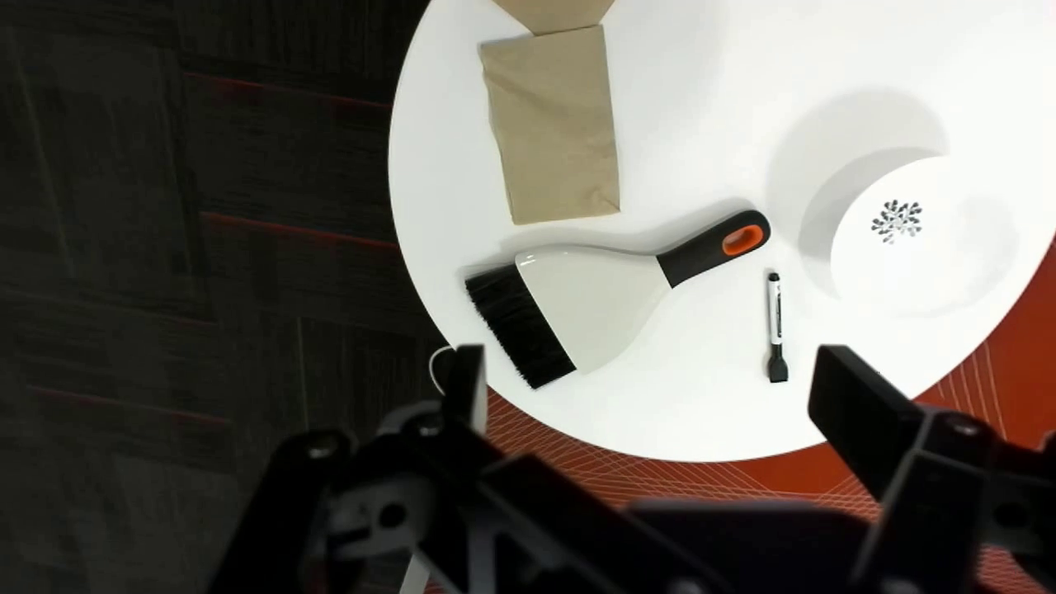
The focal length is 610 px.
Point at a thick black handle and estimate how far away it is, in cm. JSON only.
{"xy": [735, 238], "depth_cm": 54.4}
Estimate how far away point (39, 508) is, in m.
1.990
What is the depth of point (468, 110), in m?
0.540
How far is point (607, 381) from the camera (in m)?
0.656
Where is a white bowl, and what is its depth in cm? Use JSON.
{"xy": [926, 232], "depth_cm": 54.3}
